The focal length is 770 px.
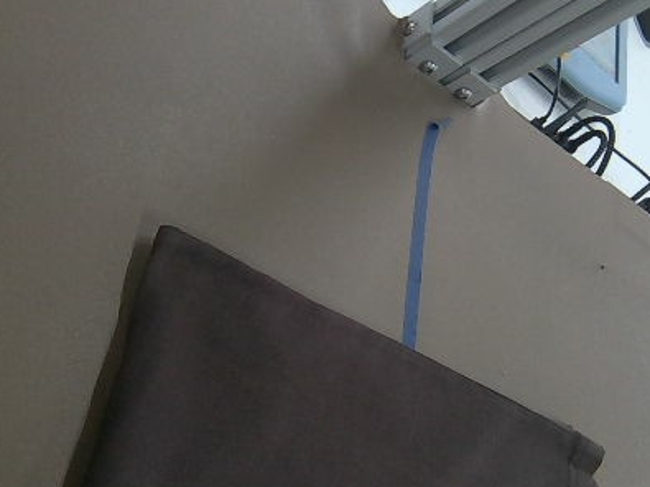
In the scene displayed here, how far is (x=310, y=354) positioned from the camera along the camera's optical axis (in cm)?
36.1

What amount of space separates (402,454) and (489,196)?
19.0 centimetres

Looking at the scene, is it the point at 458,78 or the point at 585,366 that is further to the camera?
the point at 585,366

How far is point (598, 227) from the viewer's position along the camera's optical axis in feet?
1.888

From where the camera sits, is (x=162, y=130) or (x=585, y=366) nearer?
(x=162, y=130)

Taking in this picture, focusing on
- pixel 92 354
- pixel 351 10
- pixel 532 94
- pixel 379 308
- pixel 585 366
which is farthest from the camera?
pixel 532 94

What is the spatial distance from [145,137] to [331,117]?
117 millimetres

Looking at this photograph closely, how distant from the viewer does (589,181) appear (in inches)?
23.07

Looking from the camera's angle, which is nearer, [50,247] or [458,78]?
[50,247]

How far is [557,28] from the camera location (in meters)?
0.434

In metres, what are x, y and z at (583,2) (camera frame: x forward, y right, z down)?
(0.413, 0.137, -0.128)

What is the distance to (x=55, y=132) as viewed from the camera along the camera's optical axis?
310 millimetres

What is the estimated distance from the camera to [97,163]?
319mm

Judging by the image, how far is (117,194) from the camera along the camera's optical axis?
32.0 cm

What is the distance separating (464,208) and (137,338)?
0.240 m

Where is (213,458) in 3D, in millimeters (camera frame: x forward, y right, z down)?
(312, -46, 89)

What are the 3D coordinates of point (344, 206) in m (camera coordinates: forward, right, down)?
(0.405, 0.010, -0.019)

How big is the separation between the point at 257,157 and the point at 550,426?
246 mm

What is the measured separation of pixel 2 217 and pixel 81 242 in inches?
1.22

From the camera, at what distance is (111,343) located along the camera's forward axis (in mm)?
299

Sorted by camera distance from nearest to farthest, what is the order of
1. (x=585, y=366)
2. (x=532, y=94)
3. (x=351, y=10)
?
1. (x=351, y=10)
2. (x=585, y=366)
3. (x=532, y=94)

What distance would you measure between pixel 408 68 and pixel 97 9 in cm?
19.9

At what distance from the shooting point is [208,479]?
1.007ft
